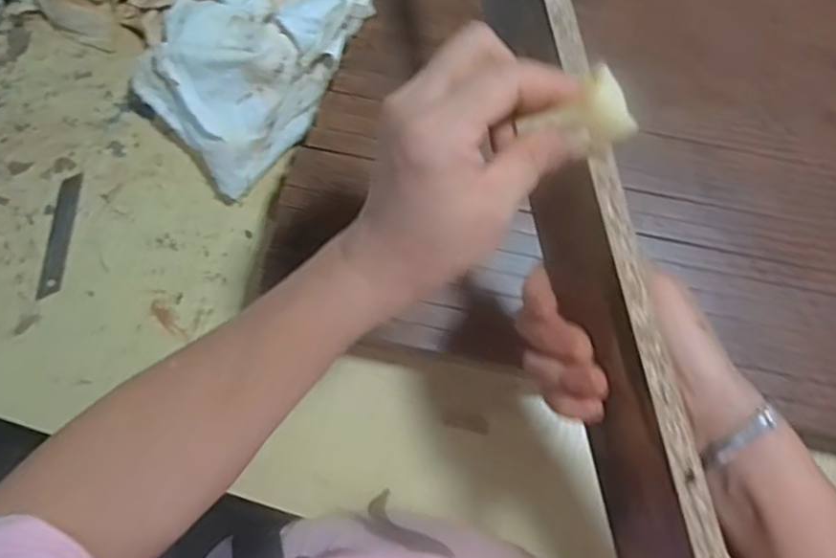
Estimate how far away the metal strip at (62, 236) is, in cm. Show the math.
Endpoints: (72, 175), (48, 297)
Physical size ≈ 10.0 cm
Apparent size = √((72 − 48)² + (297 − 175)²) = 124 px
Focal length ≈ 690 px
Distance = focal length × physical size ÷ apparent size = 690 × 10.0 ÷ 124 = 55.6 cm
